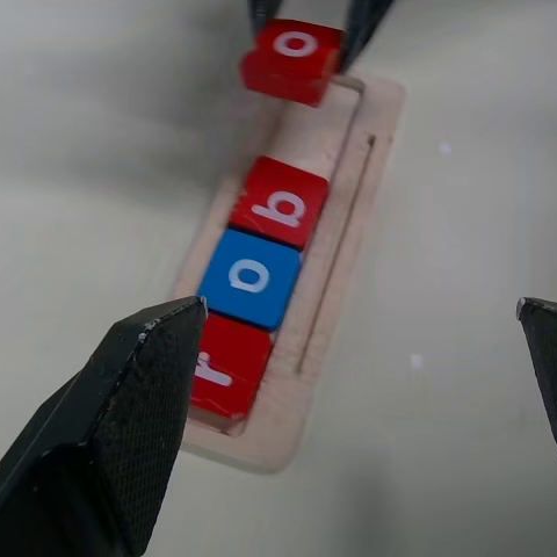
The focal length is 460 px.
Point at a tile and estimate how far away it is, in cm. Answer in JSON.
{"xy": [250, 277], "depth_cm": 16.4}
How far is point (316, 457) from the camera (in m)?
0.153
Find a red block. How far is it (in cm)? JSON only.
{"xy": [279, 205], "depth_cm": 17.4}
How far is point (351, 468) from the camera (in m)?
0.152
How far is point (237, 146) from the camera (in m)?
0.190
